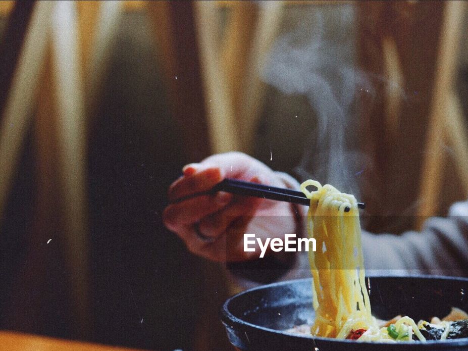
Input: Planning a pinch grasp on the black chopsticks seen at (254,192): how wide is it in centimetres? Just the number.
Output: 0.9
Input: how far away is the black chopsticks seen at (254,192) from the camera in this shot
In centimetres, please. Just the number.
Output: 49.6
